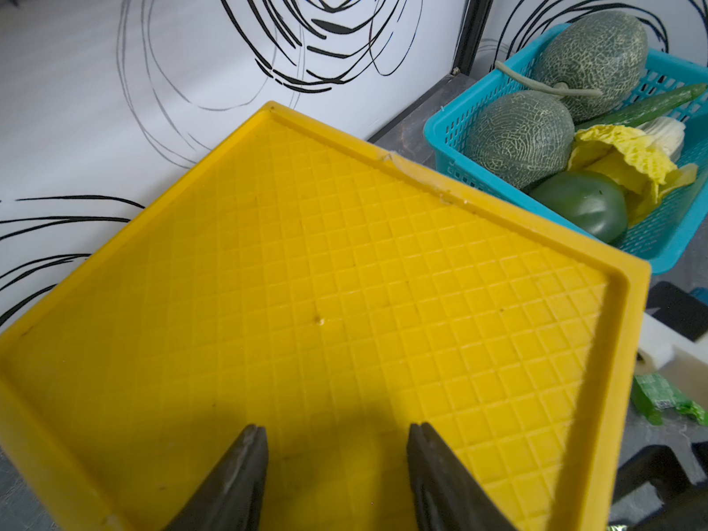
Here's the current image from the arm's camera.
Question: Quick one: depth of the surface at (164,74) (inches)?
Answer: ~9.9 inches

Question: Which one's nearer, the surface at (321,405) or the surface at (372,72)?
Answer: the surface at (321,405)

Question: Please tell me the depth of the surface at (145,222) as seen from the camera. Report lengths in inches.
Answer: ~5.4 inches

